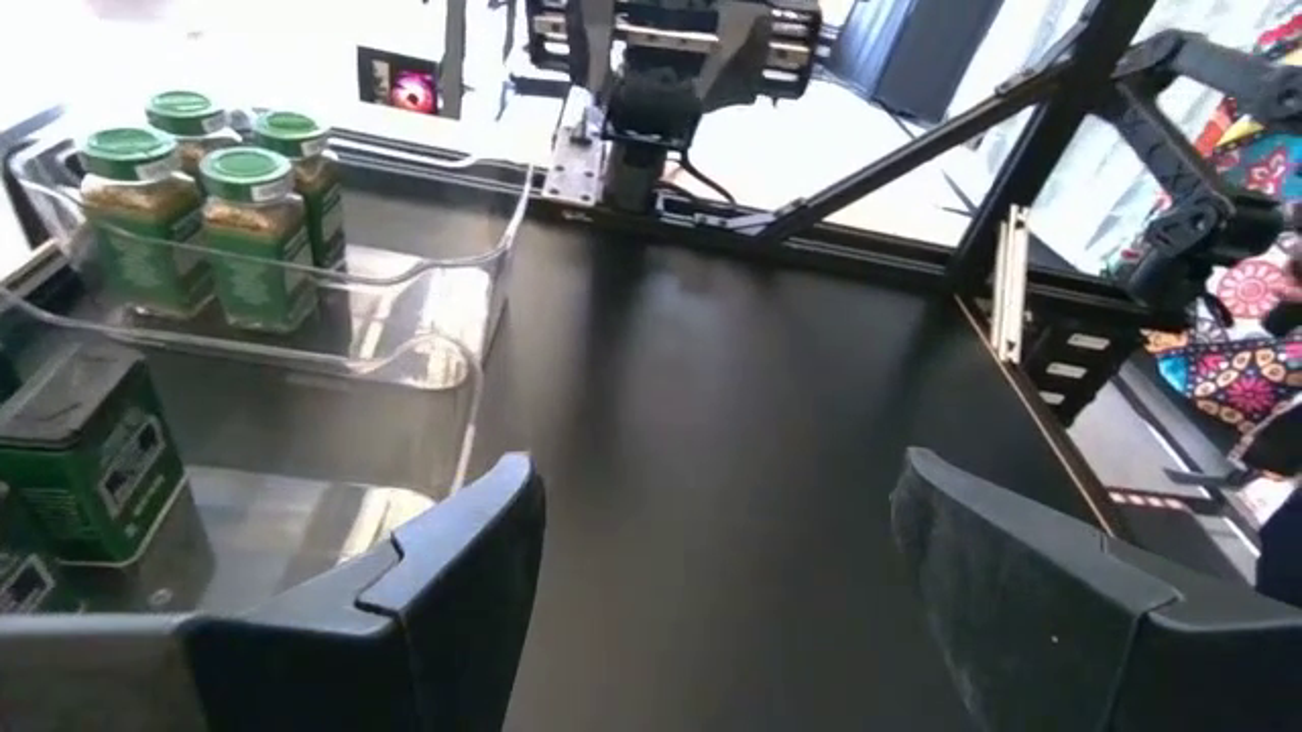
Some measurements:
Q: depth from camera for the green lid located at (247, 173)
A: ~0.37 m
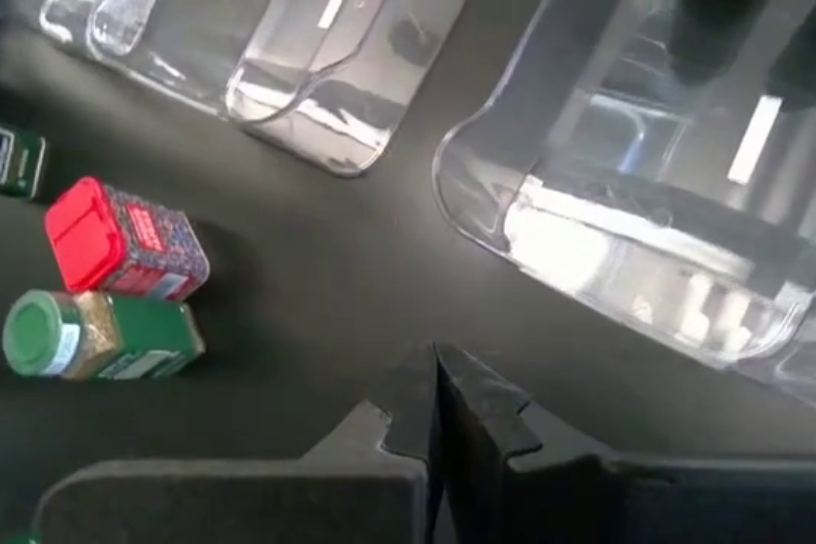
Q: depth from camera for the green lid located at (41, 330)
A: ~0.26 m
